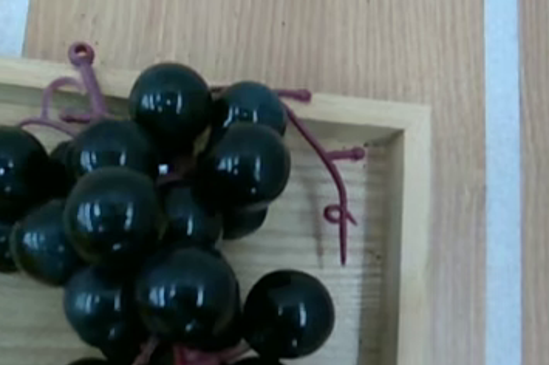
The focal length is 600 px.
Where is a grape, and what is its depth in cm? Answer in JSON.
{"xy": [289, 319], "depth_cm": 13.3}
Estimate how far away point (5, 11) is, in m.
0.190
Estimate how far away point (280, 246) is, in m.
0.177
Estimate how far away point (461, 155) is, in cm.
19.4
